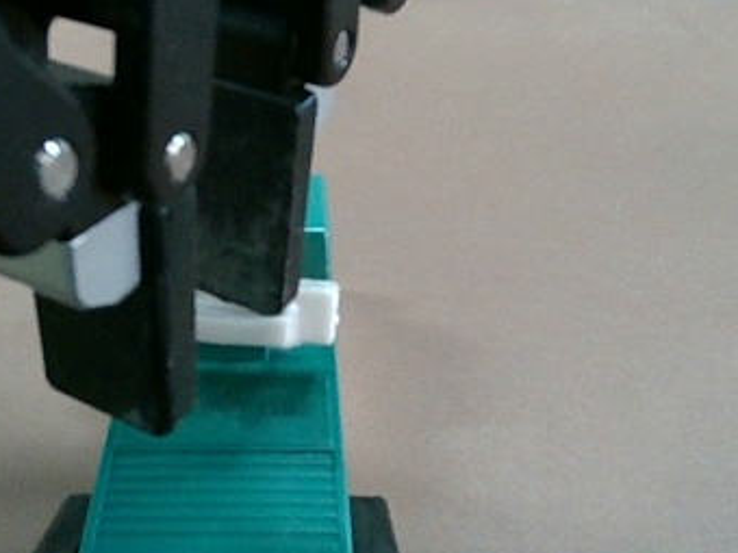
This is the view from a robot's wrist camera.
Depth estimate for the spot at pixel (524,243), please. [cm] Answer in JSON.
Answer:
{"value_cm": 27.2}
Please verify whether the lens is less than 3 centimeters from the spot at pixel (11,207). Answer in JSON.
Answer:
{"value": false}
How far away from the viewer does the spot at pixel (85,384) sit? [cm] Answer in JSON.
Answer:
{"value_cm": 12.1}
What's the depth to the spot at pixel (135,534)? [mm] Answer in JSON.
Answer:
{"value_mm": 131}
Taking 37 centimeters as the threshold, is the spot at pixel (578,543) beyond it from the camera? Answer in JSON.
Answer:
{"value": false}
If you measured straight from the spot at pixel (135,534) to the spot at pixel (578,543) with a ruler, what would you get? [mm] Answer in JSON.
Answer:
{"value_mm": 92}
